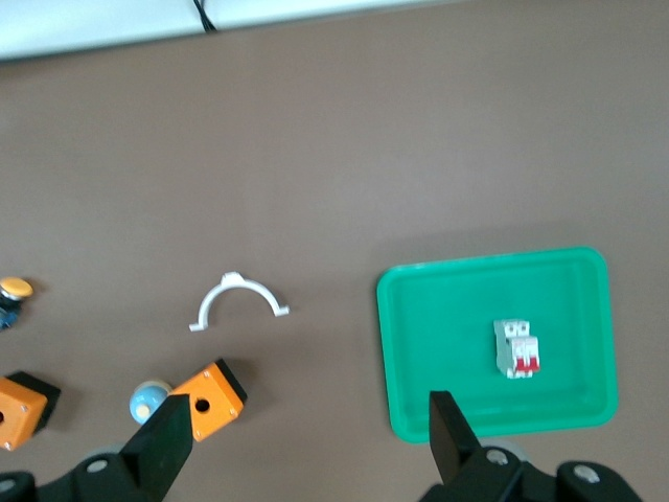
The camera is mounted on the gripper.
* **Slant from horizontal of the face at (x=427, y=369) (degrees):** 0°
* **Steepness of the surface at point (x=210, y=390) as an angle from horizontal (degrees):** 3°
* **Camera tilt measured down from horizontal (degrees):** 87°
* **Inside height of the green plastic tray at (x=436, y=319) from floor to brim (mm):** 25mm
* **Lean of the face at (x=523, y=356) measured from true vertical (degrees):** 82°
